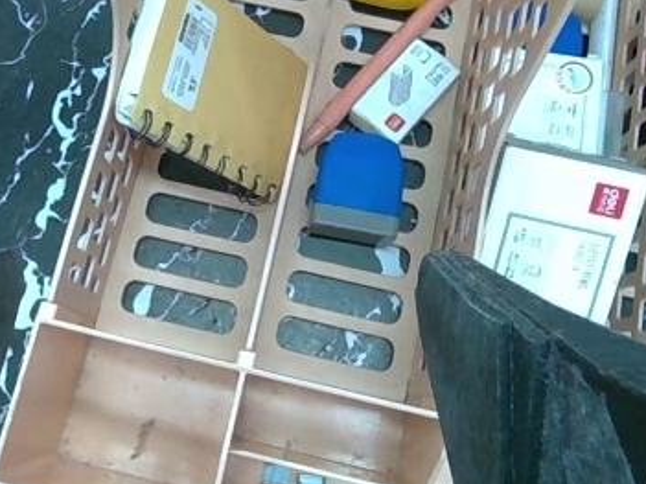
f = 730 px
[request] If this photo were flipped top-to-bottom, on which side would the notebook appear, left or right?
[reply] Left.
[request] Turning the picture 90 degrees anticlockwise into portrait, which half would hold the notebook, the top or bottom?
[reply] Bottom.
